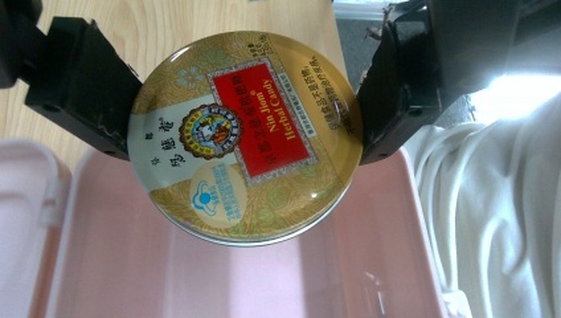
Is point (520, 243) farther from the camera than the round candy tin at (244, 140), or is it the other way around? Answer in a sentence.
Of point (520, 243) and the round candy tin at (244, 140), the more remote from the camera is point (520, 243).
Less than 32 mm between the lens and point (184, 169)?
No.
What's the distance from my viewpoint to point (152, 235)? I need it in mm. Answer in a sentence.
From the viewpoint of this photo, point (152, 235) is 236 mm away.
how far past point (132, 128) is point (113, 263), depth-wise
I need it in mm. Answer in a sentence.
Measured from the camera, point (113, 263) sits behind point (132, 128) by 136 mm.
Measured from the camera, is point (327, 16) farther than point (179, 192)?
Yes.
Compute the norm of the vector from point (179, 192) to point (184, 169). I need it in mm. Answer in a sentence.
Point (179, 192) and point (184, 169) are 7 mm apart.
